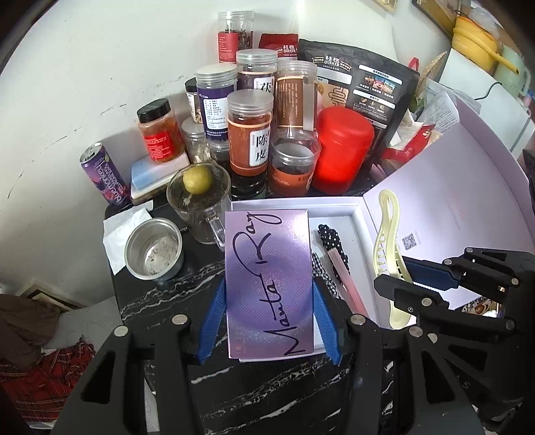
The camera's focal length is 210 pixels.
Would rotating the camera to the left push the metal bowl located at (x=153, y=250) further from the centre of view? No
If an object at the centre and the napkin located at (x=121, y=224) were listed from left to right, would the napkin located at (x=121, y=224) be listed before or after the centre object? Before
